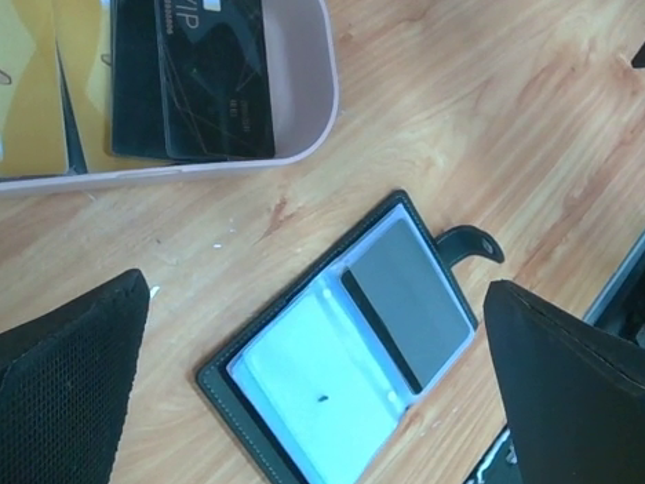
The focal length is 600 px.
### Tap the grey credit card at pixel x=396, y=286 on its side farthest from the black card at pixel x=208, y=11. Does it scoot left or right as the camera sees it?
left

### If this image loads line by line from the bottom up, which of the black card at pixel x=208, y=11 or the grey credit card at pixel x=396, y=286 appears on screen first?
the grey credit card

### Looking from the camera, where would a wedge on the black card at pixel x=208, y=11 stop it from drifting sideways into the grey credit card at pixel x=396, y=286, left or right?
right

